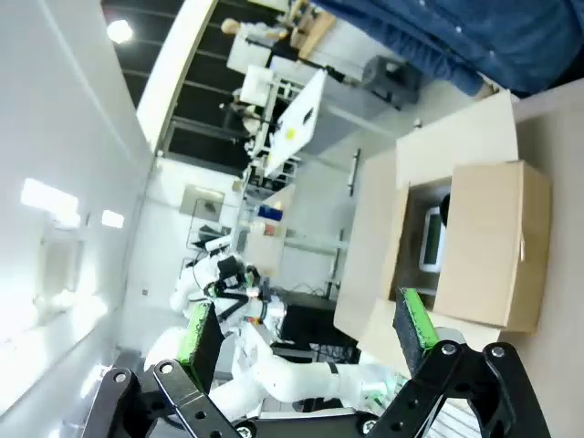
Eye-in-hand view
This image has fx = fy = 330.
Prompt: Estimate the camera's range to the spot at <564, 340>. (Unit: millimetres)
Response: 357 millimetres.

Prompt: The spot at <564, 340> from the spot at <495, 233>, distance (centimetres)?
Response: 20.6 centimetres.

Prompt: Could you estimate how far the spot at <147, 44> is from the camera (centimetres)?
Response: 458.2 centimetres.

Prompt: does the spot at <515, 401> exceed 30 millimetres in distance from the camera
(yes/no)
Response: Yes.

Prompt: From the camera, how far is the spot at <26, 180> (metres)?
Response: 1.678 metres.

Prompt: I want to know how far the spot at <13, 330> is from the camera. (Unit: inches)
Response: 64.8 inches.

